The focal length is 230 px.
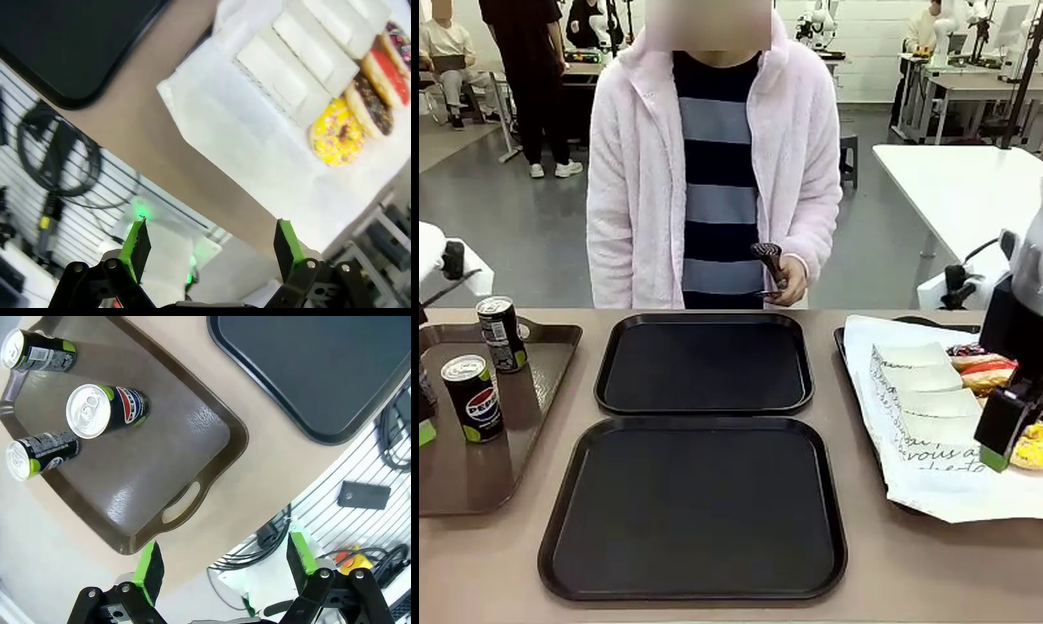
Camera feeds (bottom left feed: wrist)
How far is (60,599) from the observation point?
472 millimetres

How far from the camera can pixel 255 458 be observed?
0.32 m

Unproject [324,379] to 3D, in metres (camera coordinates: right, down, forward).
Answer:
(0.157, -0.141, 0.272)

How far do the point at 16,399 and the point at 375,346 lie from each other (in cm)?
61.7

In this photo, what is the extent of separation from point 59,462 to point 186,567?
273 millimetres

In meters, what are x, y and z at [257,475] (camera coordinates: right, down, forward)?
(0.069, -0.009, 0.329)

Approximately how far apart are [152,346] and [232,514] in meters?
0.27

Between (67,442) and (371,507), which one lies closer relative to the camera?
(67,442)

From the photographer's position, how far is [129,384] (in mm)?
292

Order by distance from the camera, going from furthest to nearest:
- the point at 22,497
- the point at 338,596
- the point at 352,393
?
the point at 22,497 > the point at 352,393 > the point at 338,596

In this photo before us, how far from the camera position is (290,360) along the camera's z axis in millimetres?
267

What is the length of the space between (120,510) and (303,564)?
1.055 feet

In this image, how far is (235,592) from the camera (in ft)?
1.71

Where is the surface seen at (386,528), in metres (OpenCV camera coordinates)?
(0.492, 0.130, 0.505)

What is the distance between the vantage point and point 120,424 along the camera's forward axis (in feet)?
0.74

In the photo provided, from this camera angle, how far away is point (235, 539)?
370 mm

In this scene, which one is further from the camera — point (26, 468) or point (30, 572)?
point (30, 572)

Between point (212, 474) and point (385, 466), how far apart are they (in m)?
0.44

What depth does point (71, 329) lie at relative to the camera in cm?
26.3

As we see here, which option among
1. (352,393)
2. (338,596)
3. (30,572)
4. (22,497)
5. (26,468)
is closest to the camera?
(338,596)

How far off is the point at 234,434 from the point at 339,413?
15.7 centimetres

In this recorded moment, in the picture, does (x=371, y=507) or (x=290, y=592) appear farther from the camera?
(x=371, y=507)

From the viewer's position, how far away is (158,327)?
265mm
